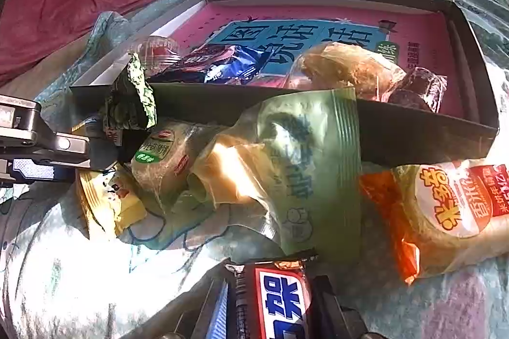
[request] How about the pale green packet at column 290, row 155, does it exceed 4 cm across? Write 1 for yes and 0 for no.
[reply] 1
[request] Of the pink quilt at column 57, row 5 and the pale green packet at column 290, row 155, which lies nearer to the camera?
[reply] The pale green packet, by the look of it.
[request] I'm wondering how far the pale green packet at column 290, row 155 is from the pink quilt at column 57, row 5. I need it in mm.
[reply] About 732 mm apart.
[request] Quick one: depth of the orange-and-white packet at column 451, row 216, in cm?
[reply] 9.7 cm.
